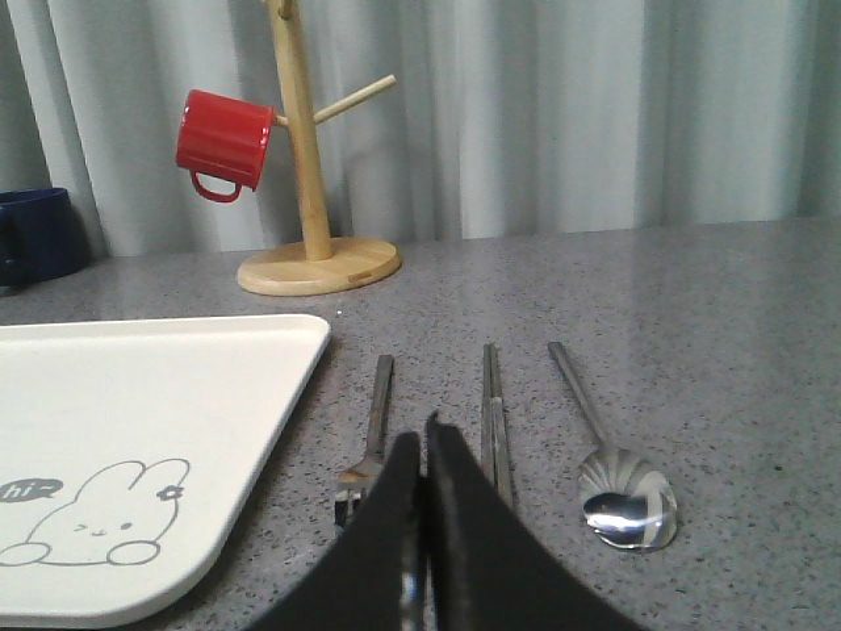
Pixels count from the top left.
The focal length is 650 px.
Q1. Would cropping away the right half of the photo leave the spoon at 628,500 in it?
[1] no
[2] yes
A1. 1

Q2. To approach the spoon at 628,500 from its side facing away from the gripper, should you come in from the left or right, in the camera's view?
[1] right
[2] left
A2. 1

